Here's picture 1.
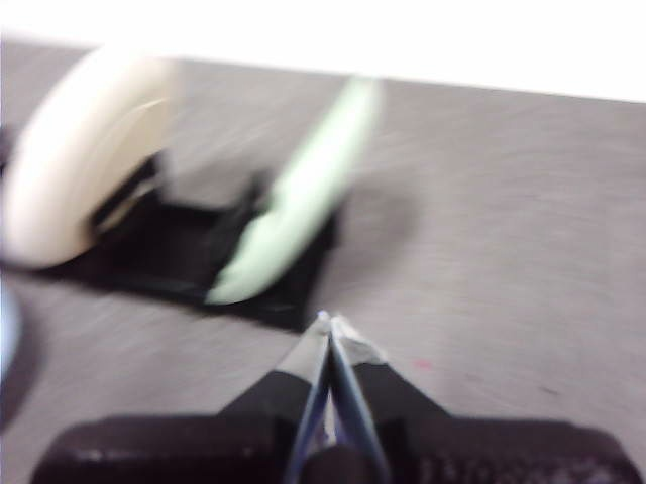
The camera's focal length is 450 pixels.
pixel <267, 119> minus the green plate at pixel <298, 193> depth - 38 cm
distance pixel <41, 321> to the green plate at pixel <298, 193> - 26 cm
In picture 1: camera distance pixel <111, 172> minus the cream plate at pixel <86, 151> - 5 cm
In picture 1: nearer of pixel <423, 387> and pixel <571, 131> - pixel <423, 387>
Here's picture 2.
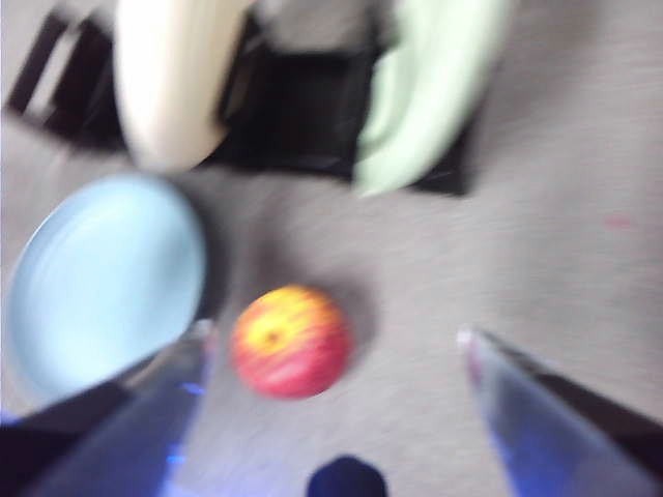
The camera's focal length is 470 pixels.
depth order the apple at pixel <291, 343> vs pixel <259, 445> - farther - pixel <259, 445>
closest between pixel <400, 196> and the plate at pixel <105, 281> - pixel <400, 196>
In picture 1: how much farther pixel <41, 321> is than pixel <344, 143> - 10 cm
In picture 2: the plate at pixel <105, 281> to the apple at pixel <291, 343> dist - 23 cm
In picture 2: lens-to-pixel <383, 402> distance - 31 cm
